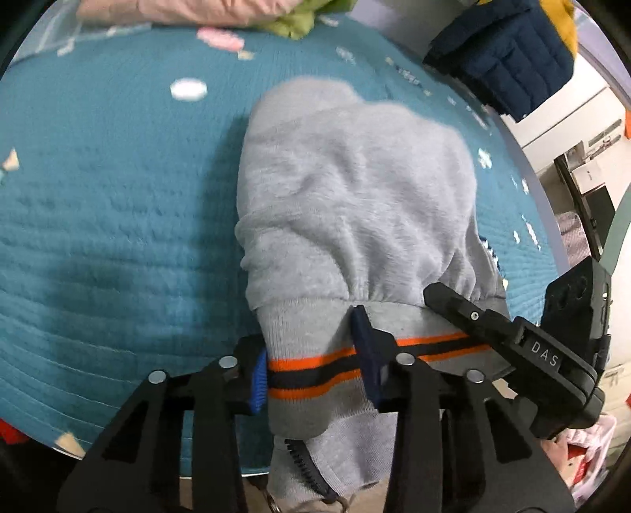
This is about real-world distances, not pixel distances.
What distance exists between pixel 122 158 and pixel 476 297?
0.324 metres

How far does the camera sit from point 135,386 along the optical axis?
9.7 cm

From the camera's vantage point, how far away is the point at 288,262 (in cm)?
11.4

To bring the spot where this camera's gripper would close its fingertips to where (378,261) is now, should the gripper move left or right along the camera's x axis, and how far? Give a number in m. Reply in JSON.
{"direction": "right", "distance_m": 0.036}

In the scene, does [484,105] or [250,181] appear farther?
[484,105]

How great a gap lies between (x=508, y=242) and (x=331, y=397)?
50.8 cm

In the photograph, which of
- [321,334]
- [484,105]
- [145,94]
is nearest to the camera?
[321,334]

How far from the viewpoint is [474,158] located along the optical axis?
47.0 centimetres

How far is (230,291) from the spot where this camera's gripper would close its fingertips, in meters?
0.057

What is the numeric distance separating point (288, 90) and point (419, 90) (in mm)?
537

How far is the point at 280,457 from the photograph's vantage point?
103 millimetres

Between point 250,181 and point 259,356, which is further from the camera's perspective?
point 250,181

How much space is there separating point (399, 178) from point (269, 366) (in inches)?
5.30

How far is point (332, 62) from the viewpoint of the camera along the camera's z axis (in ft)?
1.099

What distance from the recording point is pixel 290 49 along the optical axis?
30.0cm

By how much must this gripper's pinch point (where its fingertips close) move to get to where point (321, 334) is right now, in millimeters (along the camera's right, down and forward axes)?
(3, 1, -25)

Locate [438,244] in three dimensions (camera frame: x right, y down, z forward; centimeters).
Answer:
(8.7, -0.7, 15.6)

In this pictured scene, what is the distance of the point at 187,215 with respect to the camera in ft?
0.489

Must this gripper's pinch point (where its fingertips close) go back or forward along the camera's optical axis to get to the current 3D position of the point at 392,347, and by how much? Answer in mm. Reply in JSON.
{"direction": "back", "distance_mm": 46}

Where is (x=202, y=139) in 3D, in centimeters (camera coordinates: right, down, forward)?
(-9.6, -9.7, 17.3)

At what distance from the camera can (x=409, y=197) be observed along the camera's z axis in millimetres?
149

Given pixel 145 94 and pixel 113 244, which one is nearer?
pixel 113 244

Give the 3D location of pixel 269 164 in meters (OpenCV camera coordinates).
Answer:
(-0.027, -0.053, 0.135)

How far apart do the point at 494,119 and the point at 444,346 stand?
64.40 inches

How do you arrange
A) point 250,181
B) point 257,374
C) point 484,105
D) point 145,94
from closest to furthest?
point 257,374 → point 250,181 → point 145,94 → point 484,105

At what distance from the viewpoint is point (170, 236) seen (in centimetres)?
14.0

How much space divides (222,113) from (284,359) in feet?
0.712
